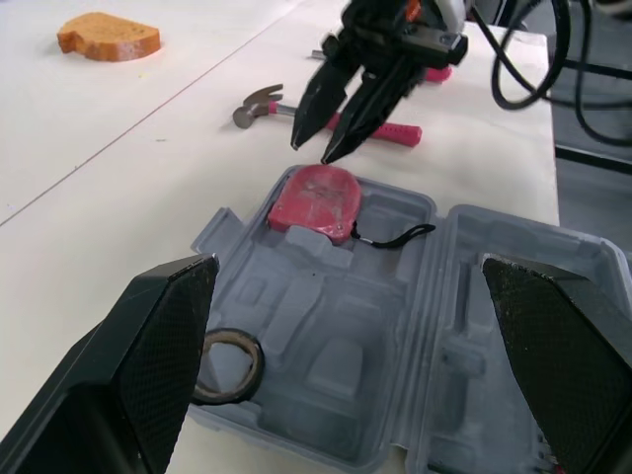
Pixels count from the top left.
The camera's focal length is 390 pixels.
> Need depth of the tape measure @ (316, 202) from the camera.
28.3 centimetres or so.
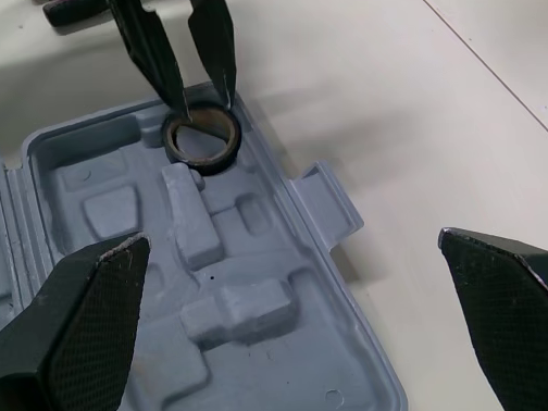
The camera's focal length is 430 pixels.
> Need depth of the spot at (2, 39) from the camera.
27.3 centimetres or so.
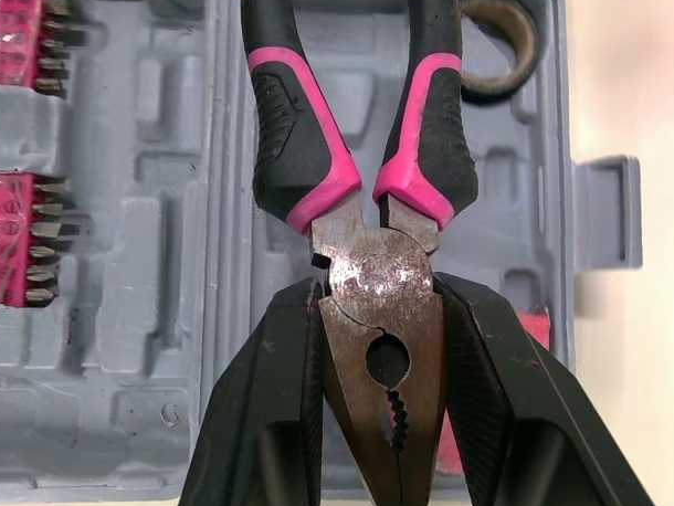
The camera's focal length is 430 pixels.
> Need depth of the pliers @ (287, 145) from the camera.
9.0 centimetres or so.
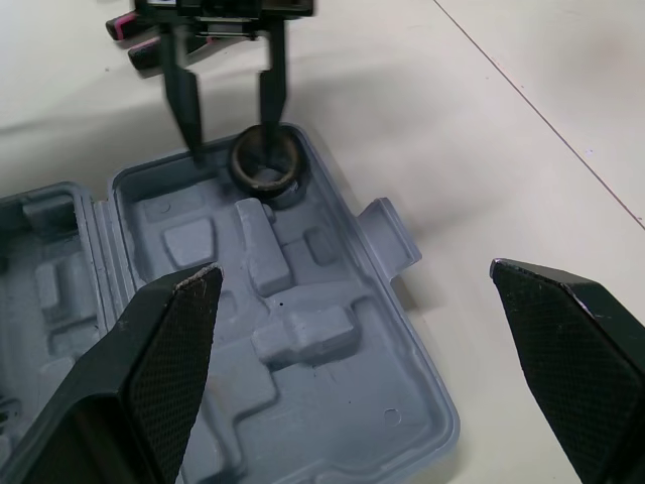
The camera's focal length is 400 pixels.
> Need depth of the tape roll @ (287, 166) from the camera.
23.6 centimetres or so.
